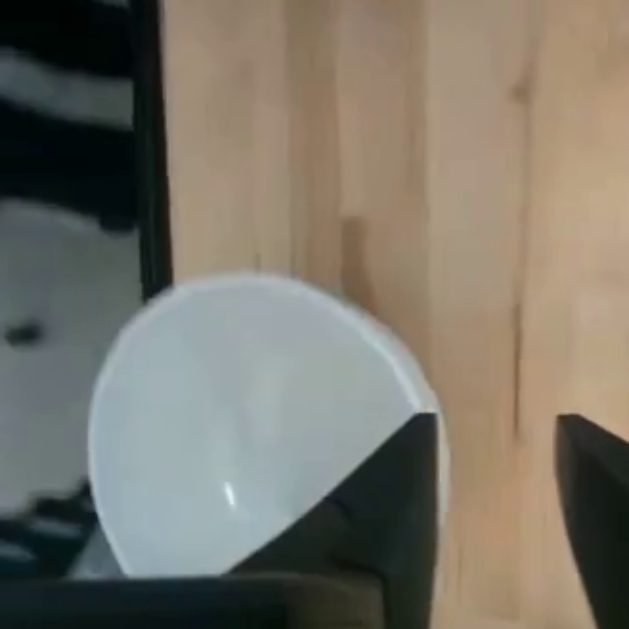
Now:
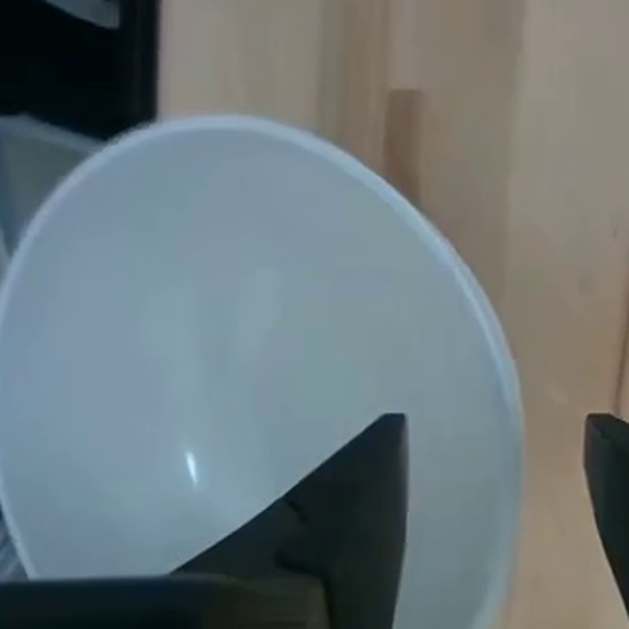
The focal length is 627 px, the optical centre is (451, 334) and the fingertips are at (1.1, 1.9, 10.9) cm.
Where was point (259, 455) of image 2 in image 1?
[278, 486]
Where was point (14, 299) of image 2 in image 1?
[104, 403]
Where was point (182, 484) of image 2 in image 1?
[226, 511]
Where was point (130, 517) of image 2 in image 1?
[194, 536]
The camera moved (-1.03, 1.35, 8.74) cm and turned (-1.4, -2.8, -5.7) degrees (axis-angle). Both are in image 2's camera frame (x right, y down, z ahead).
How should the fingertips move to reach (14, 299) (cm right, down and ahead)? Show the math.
Match in image 1: (104, 403)
Lens distortion: small
Without the rotation = (104, 403) rotated by (1.4, 2.8, 5.7) degrees = (139, 354)
Disparity in x = 139 - 14 = 125 px
Pixels from centre = 139 - 451 = -312 px
Depth = (focal length * move right - pixels from centre * move ahead) / disparity = (627 * (-1.03) - (-312) * 8.74) / 125 = (-645.81 - (-2726.88)) / 125 = 2081.07 / 125 = 16.6 cm
Right of the camera = (x - centre x) * depth / focal length = (14 - 451) * 16.6 / 627 = -11.6 cm
Down from the camera = (y - centre y) * depth / focal length = (299 - 334) * 16.6 / 627 = -0.9 cm
Offset = (right, down, depth) - fingertips = (-11.6, -0.9, 16.6) - (1.1, 1.9, 10.9) = (-12.7, -2.8, 5.7) cm
Would the fingertips close on that exact spot? no
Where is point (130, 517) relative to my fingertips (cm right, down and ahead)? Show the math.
Match in image 1: (194, 536)
Lens distortion: small
Without the rotation = (194, 536) rotated by (1.4, 2.8, 5.7) degrees = (213, 491)
Disparity in x = 213 - 130 = 83 px
Pixels from centre = 213 - 451 = -238 px
Depth = (focal length * move right - pixels from centre * move ahead) / disparity = (627 * (-1.03) - (-238) * 8.74) / 83 = (-645.81 - (-2080.12)) / 83 = 1434.31 / 83 = 17.3 cm
Right of the camera = (x - centre x) * depth / focal length = (130 - 451) * 17.3 / 627 = -8.9 cm
Down from the camera = (y - centre y) * depth / focal length = (517 - 334) * 17.3 / 627 = 5.0 cm
Offset = (right, down, depth) - fingertips = (-8.9, 5.0, 17.3) - (1.1, 1.9, 10.9) = (-10.0, 3.1, 6.4) cm
Would the fingertips close on that exact spot? no
